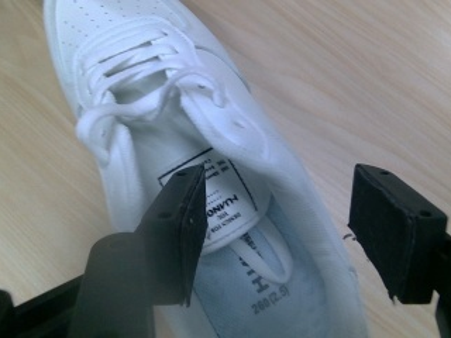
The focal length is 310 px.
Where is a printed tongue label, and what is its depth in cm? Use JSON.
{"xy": [238, 195], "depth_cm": 14.7}
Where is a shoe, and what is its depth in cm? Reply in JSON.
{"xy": [169, 116], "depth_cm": 14.2}
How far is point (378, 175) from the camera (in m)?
0.092
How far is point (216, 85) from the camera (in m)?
0.133
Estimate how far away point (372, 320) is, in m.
0.201
